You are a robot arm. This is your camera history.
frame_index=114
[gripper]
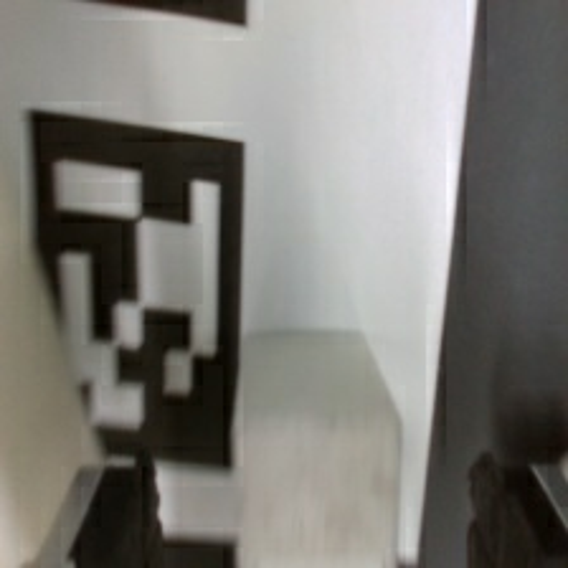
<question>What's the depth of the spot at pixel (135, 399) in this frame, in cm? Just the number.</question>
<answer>10.2</answer>
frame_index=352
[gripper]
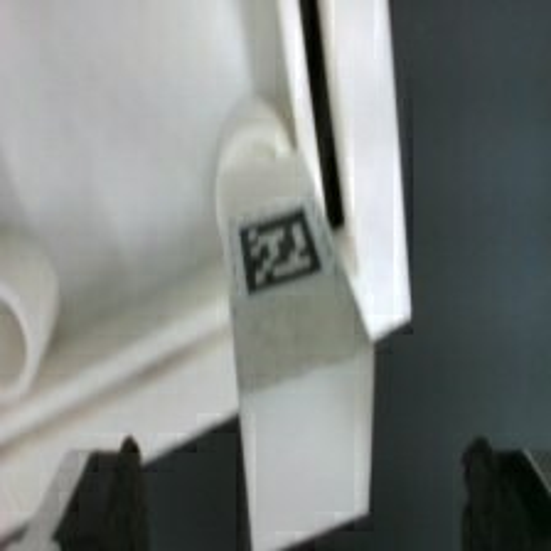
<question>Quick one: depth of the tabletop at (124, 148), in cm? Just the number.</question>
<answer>17.1</answer>
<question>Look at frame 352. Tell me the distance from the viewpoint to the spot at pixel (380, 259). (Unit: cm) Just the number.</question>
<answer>16.4</answer>
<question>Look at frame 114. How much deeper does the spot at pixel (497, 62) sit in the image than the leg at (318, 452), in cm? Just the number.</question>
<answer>2.1</answer>
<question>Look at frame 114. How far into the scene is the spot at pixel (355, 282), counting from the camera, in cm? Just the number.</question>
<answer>10.0</answer>
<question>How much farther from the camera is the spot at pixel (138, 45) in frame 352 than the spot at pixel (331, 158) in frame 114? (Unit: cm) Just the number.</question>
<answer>6.6</answer>
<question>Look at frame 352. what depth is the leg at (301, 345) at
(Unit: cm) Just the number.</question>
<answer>8.9</answer>
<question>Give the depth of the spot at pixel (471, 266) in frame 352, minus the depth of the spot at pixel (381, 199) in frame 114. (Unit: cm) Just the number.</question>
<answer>10.4</answer>
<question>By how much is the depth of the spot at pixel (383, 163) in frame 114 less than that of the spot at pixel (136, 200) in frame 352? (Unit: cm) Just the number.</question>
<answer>8.1</answer>
